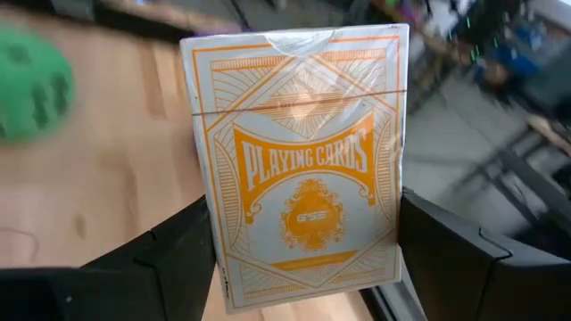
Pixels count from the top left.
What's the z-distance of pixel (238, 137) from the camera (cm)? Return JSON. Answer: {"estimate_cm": 8.7}
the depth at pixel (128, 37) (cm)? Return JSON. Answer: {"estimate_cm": 51.1}
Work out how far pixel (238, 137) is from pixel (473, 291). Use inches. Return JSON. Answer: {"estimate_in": 2.8}
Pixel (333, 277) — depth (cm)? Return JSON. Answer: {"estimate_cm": 10.5}
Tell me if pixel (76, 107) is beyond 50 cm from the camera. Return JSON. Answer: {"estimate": false}
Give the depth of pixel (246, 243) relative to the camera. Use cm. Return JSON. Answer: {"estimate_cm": 9.5}
